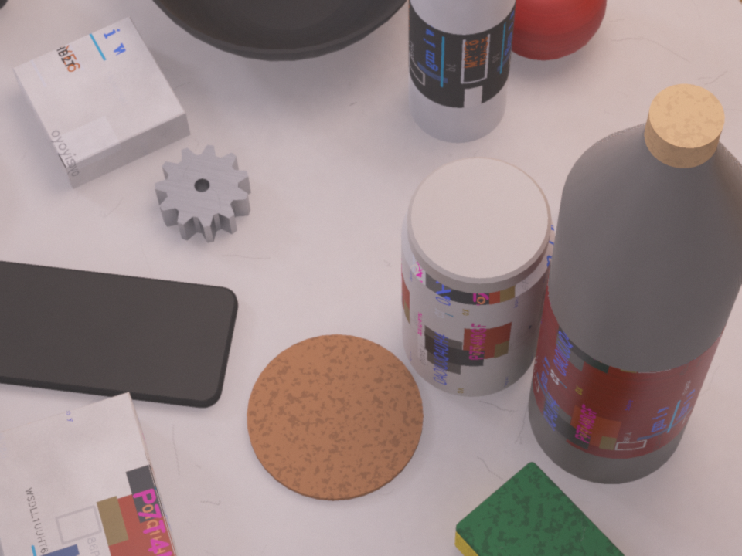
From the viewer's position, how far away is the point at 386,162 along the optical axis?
1037mm

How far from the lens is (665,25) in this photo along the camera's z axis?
1077mm

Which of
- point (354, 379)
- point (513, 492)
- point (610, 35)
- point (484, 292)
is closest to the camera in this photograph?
point (484, 292)

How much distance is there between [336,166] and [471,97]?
3.77 inches

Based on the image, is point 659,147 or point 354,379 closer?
point 659,147

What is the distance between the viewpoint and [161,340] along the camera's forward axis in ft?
3.21

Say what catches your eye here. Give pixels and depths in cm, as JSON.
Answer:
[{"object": "jar", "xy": [474, 275], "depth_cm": 84.0}, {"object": "gear", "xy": [203, 194], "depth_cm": 100.6}]

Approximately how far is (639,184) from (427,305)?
0.19 meters

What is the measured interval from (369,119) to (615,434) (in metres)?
0.28

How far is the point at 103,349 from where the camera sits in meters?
0.98

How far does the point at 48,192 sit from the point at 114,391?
14.2 centimetres

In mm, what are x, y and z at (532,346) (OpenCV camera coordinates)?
(88, 37, 941)

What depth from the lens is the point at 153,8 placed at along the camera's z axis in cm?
109.1

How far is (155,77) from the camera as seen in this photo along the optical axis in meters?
1.03

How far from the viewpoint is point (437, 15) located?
92.9 cm

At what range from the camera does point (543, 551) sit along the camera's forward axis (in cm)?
89.4

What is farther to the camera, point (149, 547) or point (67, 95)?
point (67, 95)

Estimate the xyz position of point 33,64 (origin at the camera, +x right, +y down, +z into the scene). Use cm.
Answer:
(-20.5, -13.0, 104.1)
